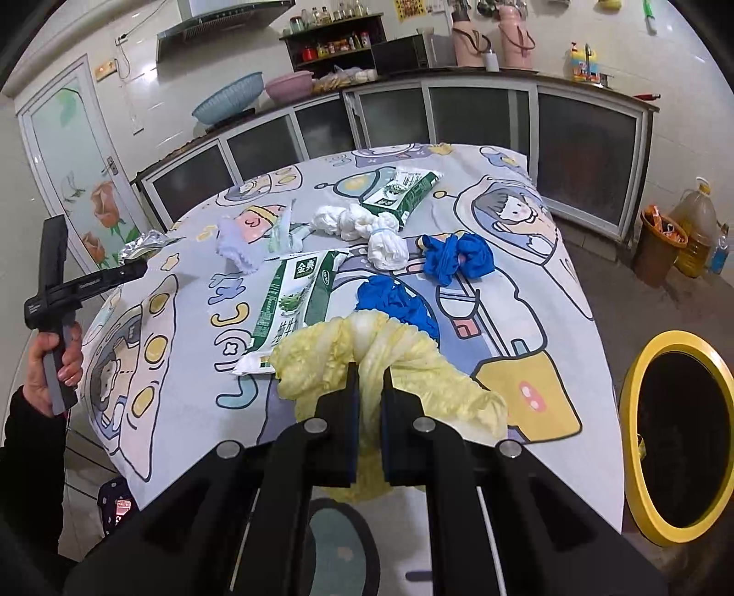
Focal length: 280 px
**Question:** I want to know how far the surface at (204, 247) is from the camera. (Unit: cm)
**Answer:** 46.3

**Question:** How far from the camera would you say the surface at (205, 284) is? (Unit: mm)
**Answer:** 370

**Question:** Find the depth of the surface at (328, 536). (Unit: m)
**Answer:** 0.125

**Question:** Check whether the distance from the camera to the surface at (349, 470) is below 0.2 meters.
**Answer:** yes

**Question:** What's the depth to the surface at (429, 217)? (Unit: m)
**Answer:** 0.371

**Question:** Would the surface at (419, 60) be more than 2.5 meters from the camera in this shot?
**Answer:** no

